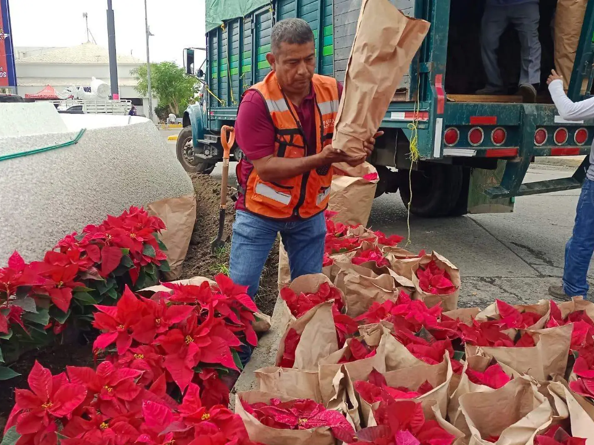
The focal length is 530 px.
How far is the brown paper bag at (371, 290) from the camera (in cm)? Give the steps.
Endpoints: (338, 288), (400, 288)
Physical size ~ 30.2 cm
Apparent size = 400 - 338 = 62 px
Depth = focal length * physical size / apparent size = 530 * 30.2 / 62 = 258.2 cm
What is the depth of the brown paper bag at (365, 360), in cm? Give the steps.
Endpoints: (317, 376), (390, 334)
Physical size ~ 25.9 cm
Apparent size = sqrt((390 - 317)**2 + (376 - 334)**2) = 84 px
Depth = focal length * physical size / apparent size = 530 * 25.9 / 84 = 163.4 cm
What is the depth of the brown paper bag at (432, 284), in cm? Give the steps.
Endpoints: (433, 251), (433, 305)
Physical size ~ 29.1 cm
Apparent size = 305 - 251 = 54 px
Depth = focal length * physical size / apparent size = 530 * 29.1 / 54 = 285.6 cm
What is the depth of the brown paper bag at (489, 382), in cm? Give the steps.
Endpoints: (498, 361), (449, 422)
Physical size ~ 22.9 cm
Apparent size = sqrt((498 - 449)**2 + (422 - 361)**2) = 78 px
Depth = focal length * physical size / apparent size = 530 * 22.9 / 78 = 155.6 cm
